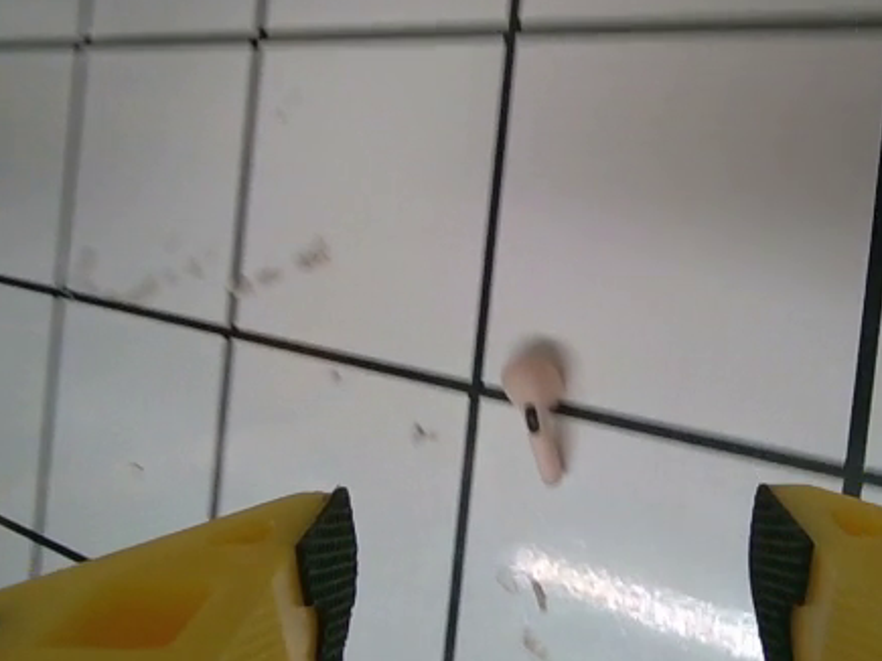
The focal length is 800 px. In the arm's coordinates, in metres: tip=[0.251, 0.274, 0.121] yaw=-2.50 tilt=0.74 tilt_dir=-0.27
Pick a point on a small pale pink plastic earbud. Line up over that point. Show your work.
Small pale pink plastic earbud: pixel (536, 374)
Where the gripper would land: (774, 419)
Gap right in the picture: about -0.061 m
Gap up in the picture: about 0.009 m
Picture right, in the arm's axes = (cos(yaw), sin(yaw)) = (cos(-2.50), sin(-2.50)) = (-0.801, -0.598)
Picture up, in the arm's axes = (-sin(yaw), cos(yaw)) = (0.598, -0.801)
Move = gap right * picture right + gap up * picture up = -0.061 * (-0.801, -0.598) + 0.009 * (0.598, -0.801) = (0.054, 0.029) m
Target = tip + move = (0.251, 0.274) + (0.054, 0.029) = (0.305, 0.303) m
Length of the move = sqrt(0.054^2 + 0.029^2) = 0.061 m
Lined up already (within 0.02 m)? 0.061 >= 0.02, so no
